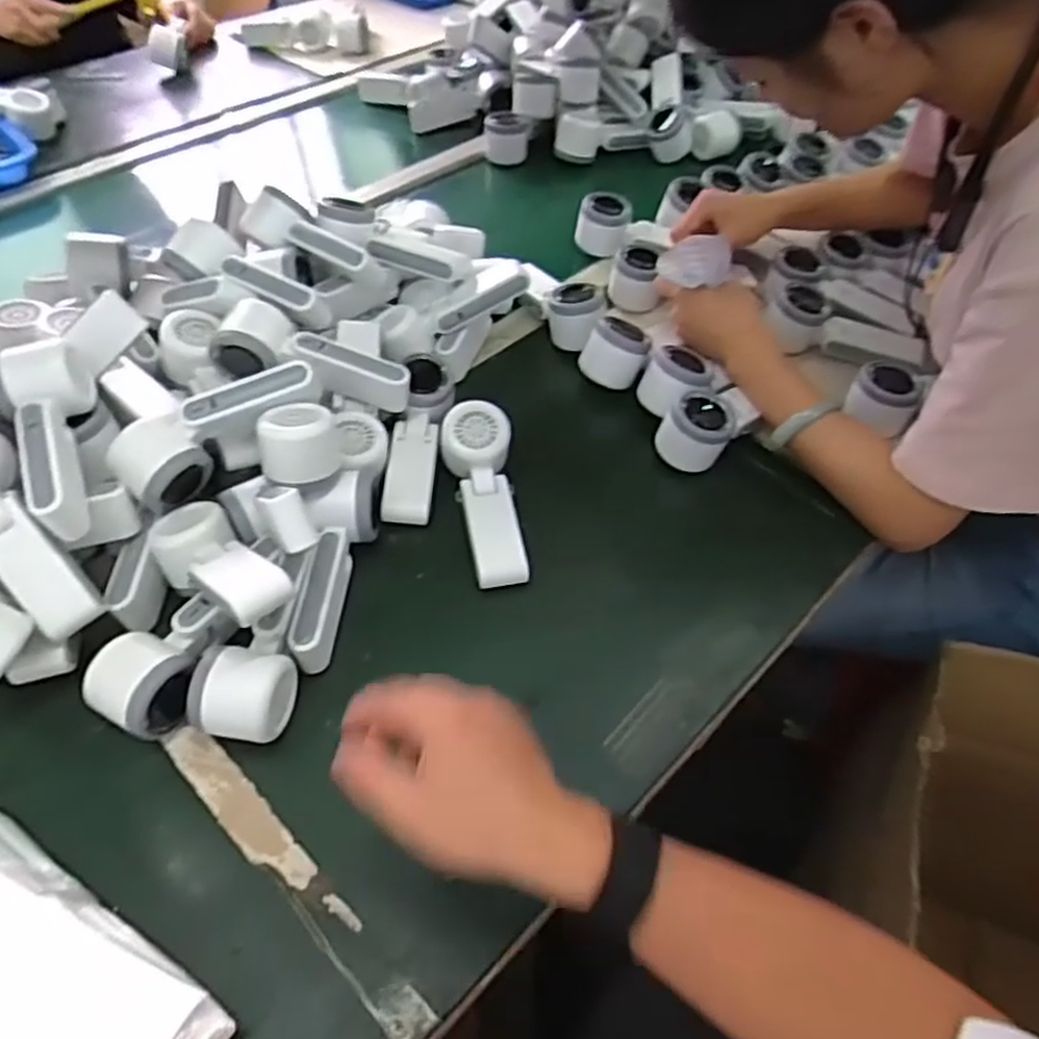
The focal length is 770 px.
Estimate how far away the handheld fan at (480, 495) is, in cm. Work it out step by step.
Endpoints: (470, 400), (496, 589)
Real span ~ 15.9 cm
Apparent span = sqrt((496 - 470)**2 + (589 - 400)**2) = 191 px
Distance = focal length * real span / apparent span = 770 * 15.9 / 191 = 64.1 cm
